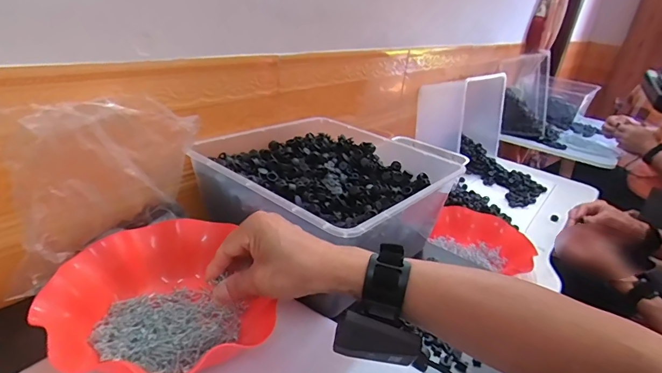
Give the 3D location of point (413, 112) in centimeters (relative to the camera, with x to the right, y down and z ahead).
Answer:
(22.0, -19.7, 108.1)

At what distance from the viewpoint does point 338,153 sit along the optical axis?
686mm

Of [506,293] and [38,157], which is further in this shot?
[38,157]

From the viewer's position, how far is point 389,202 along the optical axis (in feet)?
1.944

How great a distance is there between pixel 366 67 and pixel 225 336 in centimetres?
61.4

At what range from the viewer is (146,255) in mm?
472

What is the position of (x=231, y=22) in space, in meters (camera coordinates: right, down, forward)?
(-0.405, -0.669, 1.642)

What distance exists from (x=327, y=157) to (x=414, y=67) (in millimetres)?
490

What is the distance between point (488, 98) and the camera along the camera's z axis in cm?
124.0

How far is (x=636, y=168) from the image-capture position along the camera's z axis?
4.968ft

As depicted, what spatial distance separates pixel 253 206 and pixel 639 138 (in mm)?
1629

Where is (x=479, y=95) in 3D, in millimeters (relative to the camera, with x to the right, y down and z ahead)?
(454, -277, 1228)

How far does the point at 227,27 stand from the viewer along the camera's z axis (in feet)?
5.449

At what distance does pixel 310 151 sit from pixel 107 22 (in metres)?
1.620

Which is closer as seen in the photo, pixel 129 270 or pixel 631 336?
pixel 631 336

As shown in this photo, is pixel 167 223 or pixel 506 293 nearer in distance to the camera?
pixel 506 293

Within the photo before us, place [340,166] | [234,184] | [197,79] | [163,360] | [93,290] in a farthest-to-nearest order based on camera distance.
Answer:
[340,166] > [197,79] > [234,184] > [93,290] > [163,360]

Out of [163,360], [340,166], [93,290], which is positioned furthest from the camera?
[340,166]

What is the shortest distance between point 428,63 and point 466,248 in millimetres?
524

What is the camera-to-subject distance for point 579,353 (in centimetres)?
30.0

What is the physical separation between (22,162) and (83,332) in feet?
0.568

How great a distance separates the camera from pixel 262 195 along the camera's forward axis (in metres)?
0.452

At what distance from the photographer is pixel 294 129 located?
0.706m
